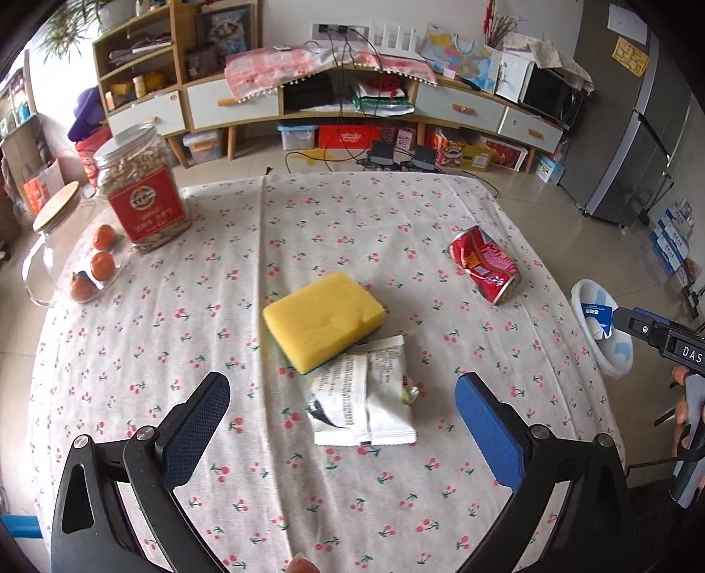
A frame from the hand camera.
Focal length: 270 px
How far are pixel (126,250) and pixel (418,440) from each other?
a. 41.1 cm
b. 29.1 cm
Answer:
a
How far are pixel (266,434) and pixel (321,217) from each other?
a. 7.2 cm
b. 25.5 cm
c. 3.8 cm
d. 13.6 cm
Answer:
b
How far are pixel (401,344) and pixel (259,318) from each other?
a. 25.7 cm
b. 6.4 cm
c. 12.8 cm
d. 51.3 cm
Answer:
c
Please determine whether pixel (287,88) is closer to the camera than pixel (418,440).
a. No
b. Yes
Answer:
a
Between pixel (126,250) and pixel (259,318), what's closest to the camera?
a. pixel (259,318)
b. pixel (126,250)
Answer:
a
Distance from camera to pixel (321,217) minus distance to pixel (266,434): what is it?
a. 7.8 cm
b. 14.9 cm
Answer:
b
